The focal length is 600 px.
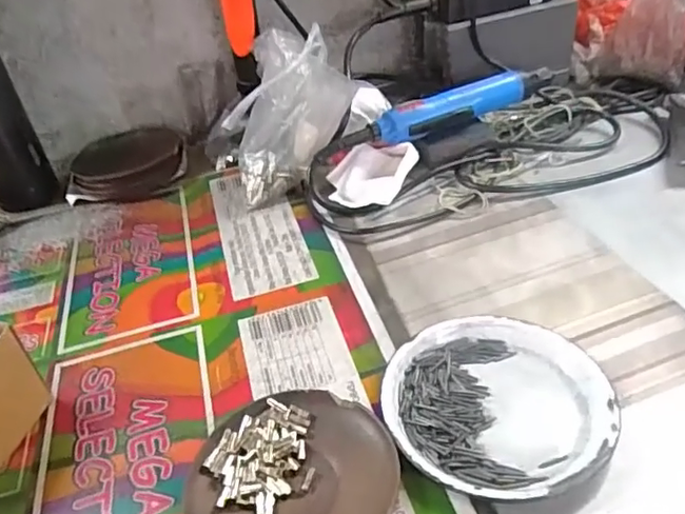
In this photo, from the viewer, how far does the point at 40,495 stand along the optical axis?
1.163 feet

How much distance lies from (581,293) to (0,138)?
1.818 ft

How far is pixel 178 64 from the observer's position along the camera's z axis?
26.32 inches

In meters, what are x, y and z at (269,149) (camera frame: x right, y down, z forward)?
(-0.070, -0.103, 0.574)

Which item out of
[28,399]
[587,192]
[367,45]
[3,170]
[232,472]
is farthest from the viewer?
[367,45]

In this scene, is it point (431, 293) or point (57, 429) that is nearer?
point (57, 429)

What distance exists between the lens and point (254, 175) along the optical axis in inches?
22.61

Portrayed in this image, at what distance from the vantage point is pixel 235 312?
468 millimetres

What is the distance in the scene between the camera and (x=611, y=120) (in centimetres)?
62.4

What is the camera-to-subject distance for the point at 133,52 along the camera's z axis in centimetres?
65.2

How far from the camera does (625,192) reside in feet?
1.78

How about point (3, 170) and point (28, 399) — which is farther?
point (3, 170)

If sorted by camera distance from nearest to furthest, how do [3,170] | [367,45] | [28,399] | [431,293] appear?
[28,399] < [431,293] < [3,170] < [367,45]

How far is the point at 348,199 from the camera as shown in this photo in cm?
57.3

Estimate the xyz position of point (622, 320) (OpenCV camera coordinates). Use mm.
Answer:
(193, 44, 414)

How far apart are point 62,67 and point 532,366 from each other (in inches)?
21.99

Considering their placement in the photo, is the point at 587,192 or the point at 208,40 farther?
the point at 208,40

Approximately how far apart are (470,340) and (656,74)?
1.457 ft

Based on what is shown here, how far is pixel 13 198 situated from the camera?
0.63m

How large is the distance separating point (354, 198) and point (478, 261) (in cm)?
14.4

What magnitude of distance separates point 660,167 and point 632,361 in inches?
10.13

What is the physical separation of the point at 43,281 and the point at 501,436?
1.325 ft

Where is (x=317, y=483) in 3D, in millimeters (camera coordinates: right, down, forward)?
(-14, 126, 334)
